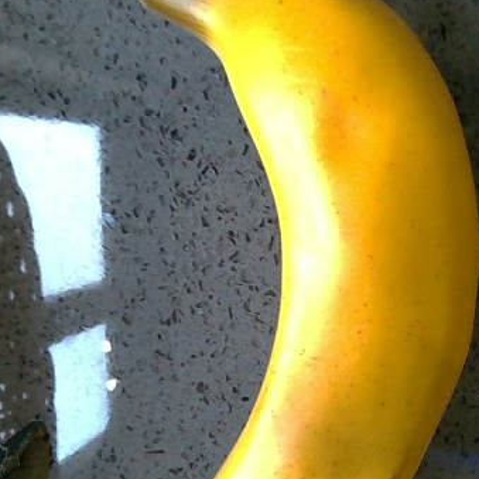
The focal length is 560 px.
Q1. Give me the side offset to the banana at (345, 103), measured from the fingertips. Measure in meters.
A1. 0.011 meters right

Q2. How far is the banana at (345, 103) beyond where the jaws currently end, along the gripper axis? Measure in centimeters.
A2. About 2.7 centimeters

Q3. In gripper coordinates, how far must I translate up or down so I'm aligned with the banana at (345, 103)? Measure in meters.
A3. 0.053 meters up

